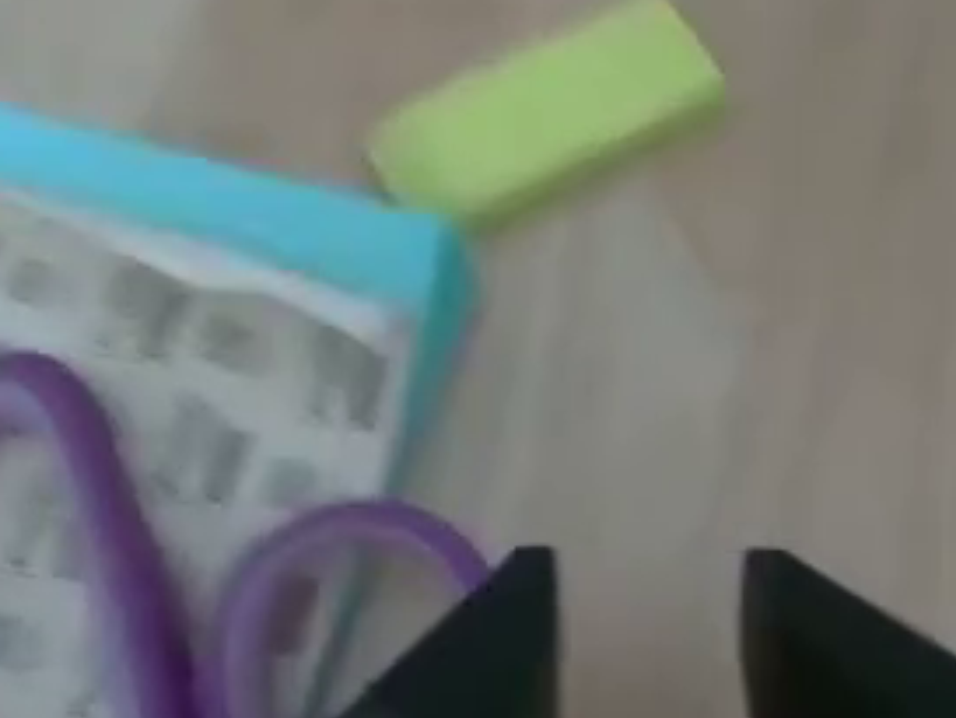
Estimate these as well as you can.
[request] If a cloth is pulled across the picture starting from the left edge, which gets covered first: the yellow eraser @ [586, 96] or the small patterned card @ [243, 366]?
[reply] The small patterned card.
[request] If the photo is rotated 90 degrees clockwise, which ends up farther left: the yellow eraser @ [586, 96] or the small patterned card @ [243, 366]?
[reply] The small patterned card.
[request] When the small patterned card @ [243, 366] and the yellow eraser @ [586, 96] are slid together sideways, which edge of the small patterned card @ [243, 366] makes contact, right or left?
[reply] Right.
[request] Suppose a haze effect is added that grows stronger toward the top of the picture; which of the yellow eraser @ [586, 96] or the small patterned card @ [243, 366] looks hazier?
[reply] The yellow eraser.
